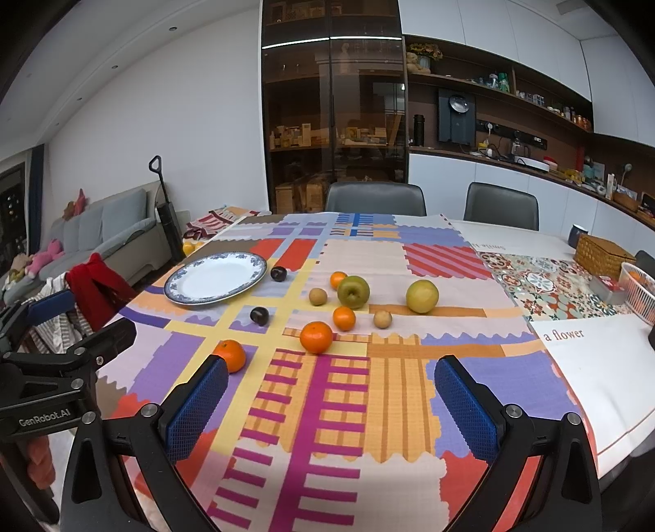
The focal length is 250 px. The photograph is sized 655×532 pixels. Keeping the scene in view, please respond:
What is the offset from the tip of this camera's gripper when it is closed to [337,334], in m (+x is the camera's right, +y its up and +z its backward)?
(0.006, -0.034, -0.208)

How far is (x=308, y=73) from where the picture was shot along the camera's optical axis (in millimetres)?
1104

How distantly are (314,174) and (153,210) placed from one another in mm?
1515

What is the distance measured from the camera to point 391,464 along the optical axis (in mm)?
179

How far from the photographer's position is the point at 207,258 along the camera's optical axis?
1.777 feet

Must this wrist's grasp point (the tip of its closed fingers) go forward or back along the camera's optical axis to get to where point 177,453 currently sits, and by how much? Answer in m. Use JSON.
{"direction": "back", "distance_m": 0.072}

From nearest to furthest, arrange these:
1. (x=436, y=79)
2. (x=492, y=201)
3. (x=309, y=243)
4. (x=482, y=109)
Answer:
1. (x=309, y=243)
2. (x=492, y=201)
3. (x=436, y=79)
4. (x=482, y=109)

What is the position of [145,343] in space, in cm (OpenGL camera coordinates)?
(-29.4, -9.6, -31.1)

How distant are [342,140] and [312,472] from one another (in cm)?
151.3

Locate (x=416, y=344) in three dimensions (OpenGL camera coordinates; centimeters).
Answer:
(11.2, -8.2, -31.3)

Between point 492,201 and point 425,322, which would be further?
point 492,201

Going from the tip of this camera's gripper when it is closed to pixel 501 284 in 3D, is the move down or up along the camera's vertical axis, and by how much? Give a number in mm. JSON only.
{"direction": "up", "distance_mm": 33}

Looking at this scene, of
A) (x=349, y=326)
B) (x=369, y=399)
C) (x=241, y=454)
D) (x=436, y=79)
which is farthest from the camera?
(x=436, y=79)

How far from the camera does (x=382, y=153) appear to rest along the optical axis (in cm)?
133.6

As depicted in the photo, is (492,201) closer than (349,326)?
No

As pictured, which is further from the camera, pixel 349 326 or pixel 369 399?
pixel 349 326

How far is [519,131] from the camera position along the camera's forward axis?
1.22 m

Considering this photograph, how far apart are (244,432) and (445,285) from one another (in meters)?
0.40

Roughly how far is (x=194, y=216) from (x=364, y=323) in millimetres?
2137

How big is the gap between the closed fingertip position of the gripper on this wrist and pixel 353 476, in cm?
14.0

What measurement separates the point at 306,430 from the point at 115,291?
629 mm

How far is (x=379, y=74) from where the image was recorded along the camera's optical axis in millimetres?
1075

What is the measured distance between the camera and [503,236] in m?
0.69

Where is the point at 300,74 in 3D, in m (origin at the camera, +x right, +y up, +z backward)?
(-0.183, 1.228, -1.109)

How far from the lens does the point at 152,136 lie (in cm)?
158.6

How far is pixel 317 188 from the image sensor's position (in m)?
1.53

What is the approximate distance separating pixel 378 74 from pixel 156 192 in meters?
1.97
